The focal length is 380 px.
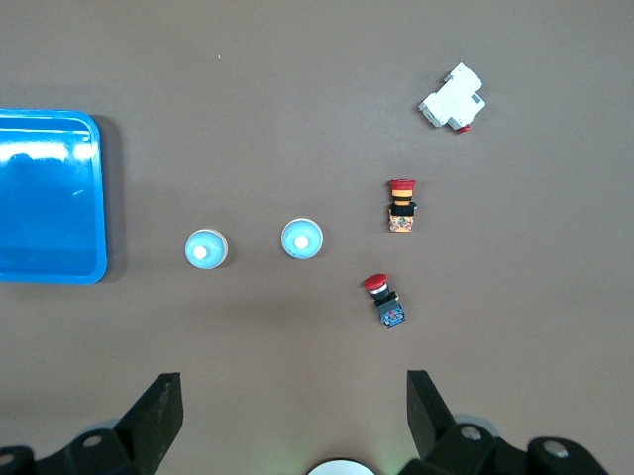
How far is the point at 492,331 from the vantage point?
0.62 m

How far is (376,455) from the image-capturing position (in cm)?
65.8

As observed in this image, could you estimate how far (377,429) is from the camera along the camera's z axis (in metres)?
0.65

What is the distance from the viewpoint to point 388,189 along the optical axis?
0.59m

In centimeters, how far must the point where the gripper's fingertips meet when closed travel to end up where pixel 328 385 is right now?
51.4

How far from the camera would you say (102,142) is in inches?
23.40

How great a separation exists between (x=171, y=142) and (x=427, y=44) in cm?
41.0

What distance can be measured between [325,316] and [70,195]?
450mm

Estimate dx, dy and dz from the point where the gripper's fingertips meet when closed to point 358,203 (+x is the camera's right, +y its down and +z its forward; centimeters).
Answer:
(7.1, -11.5, 43.0)

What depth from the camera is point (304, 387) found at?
644 mm

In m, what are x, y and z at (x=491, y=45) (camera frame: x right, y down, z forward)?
(0.250, -0.281, 0.550)

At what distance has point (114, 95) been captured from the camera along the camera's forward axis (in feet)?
1.91

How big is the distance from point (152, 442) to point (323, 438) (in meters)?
0.61

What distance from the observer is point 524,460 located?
99 millimetres

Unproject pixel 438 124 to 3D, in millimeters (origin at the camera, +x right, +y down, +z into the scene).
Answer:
(173, -167, 554)

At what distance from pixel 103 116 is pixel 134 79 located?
0.07 metres

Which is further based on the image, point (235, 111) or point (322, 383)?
point (322, 383)

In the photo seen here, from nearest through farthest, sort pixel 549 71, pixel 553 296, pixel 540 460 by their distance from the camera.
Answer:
pixel 540 460, pixel 549 71, pixel 553 296

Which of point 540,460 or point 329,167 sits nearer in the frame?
point 540,460

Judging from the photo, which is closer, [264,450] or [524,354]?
[524,354]

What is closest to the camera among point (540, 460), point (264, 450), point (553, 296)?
point (540, 460)

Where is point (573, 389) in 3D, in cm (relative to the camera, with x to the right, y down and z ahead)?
(41.8, 24.8, 62.5)

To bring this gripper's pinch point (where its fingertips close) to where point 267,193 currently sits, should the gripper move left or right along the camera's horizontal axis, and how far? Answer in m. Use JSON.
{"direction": "left", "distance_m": 0.069}

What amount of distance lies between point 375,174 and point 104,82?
438mm

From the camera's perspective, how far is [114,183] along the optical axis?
603 millimetres

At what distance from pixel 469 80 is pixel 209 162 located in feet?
1.30

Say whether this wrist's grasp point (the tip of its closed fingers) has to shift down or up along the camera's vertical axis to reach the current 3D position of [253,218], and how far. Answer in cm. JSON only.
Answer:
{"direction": "up", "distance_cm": 9.3}
